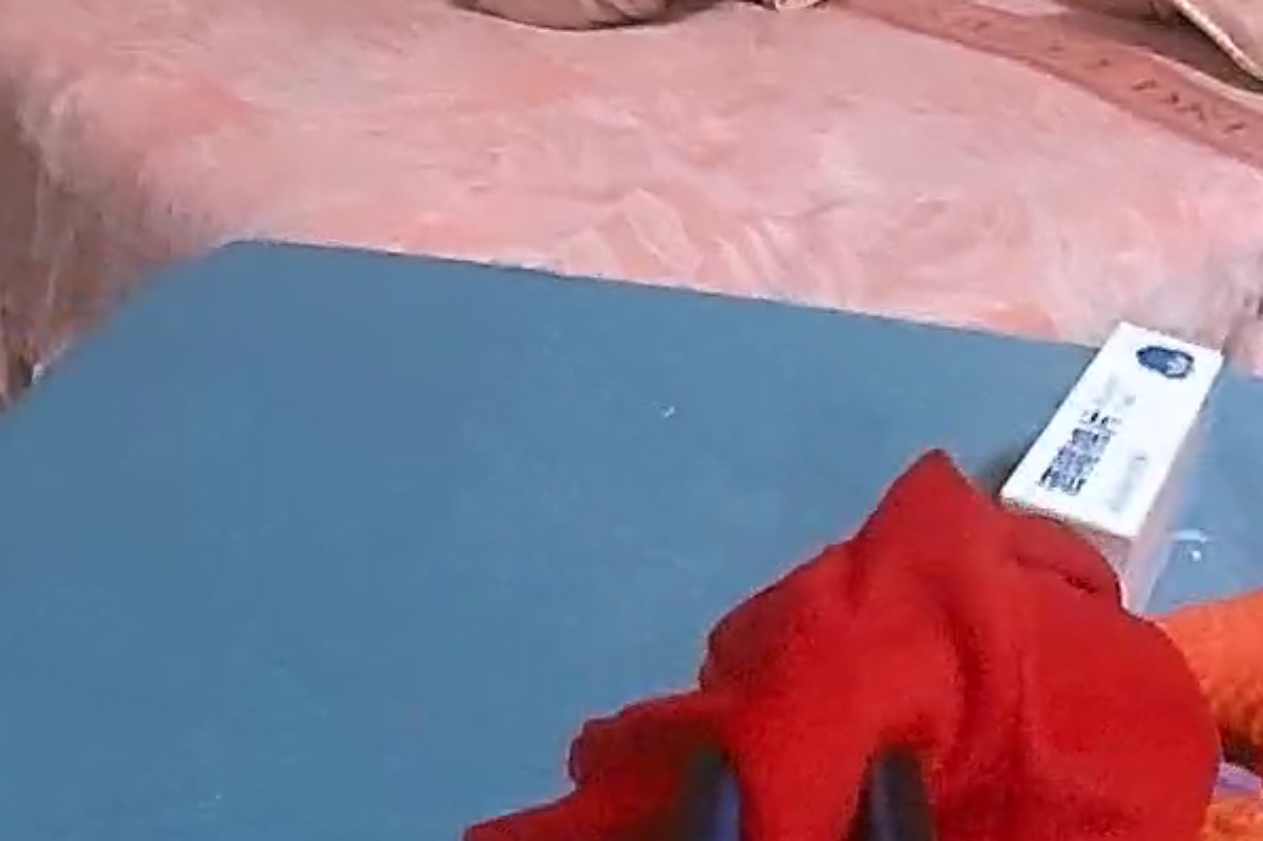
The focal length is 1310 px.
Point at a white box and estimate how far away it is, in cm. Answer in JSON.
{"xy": [1105, 469], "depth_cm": 28.7}
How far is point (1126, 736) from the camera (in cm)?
14.1
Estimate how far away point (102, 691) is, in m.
0.275
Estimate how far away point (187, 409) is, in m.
0.381
